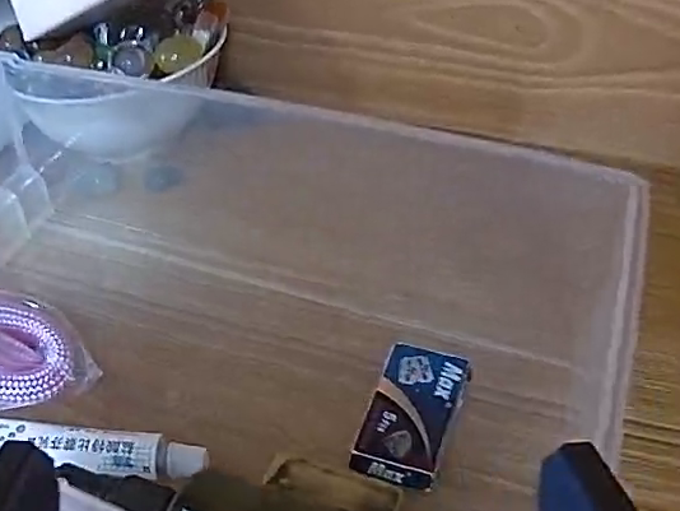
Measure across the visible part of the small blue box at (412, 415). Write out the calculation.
Actual span ≈ 2.6 cm
Opposite edges: (371, 401), (448, 428)
Span in pixels = √((448 − 371)² + (428 − 401)²) = 82 px
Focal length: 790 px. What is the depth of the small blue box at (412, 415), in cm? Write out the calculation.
Depth = focal length × actual span / span in pixels = 790 × 2.6 / 82 = 25.0 cm
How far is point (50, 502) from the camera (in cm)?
10.3
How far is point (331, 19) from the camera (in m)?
0.37
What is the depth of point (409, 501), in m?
0.23
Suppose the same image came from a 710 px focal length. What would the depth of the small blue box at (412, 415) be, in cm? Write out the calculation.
Depth = focal length × actual span / span in pixels = 710 × 2.6 / 82 = 22.5 cm
